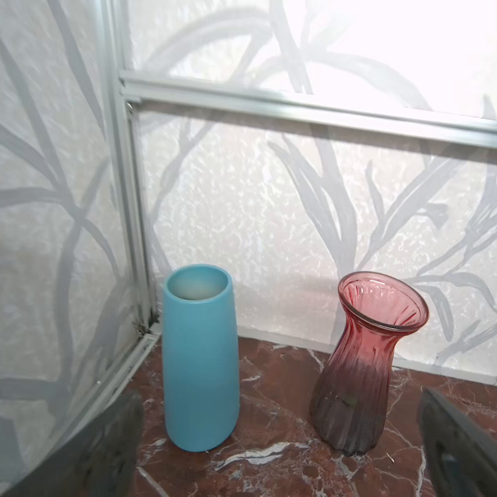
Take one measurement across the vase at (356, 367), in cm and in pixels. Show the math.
True span ≈ 22.4 cm
Edge pixels: (327, 441), (392, 278)
Span in pixels = √((392 − 327)² + (441 − 278)²) = 175 px
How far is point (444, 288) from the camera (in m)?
0.494
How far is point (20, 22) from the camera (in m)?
0.285
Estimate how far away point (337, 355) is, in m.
0.354
